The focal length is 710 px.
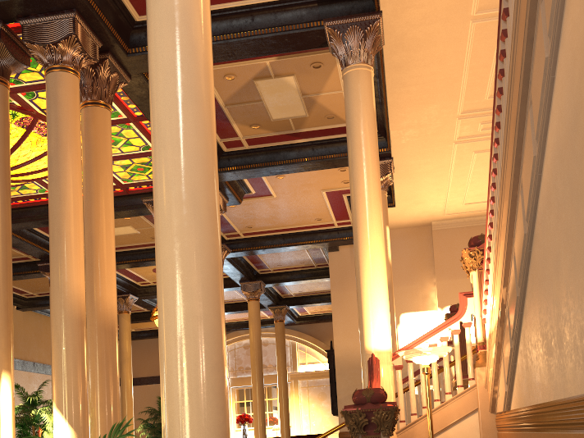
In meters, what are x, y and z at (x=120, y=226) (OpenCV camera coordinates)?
(-3.79, 0.21, 16.28)

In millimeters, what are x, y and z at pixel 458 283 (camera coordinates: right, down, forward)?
(4075, 1543, 17287)

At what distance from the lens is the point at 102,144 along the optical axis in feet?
29.3

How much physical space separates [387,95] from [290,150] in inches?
80.1

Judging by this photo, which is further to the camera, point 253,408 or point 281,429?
point 281,429

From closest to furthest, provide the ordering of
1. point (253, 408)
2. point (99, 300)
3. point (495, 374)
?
point (495, 374), point (99, 300), point (253, 408)

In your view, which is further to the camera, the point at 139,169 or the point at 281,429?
the point at 281,429

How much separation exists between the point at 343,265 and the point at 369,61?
32.6 feet

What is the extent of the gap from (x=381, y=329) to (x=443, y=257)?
10.2 metres

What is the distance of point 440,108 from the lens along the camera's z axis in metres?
11.9

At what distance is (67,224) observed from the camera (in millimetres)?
7758

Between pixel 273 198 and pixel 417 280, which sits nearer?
pixel 273 198

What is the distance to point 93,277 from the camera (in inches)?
331

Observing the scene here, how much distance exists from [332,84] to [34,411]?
5993 millimetres

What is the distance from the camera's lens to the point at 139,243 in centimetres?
1758

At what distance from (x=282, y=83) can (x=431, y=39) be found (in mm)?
2109

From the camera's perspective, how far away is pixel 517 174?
511cm

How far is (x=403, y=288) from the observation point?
17715mm

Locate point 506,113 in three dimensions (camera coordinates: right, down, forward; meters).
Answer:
(1.45, -0.70, 5.07)

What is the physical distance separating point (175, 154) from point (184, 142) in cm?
8

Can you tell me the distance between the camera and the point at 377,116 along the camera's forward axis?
38.4 ft

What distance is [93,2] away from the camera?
8263 millimetres

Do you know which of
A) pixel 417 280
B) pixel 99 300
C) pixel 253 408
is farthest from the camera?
pixel 253 408
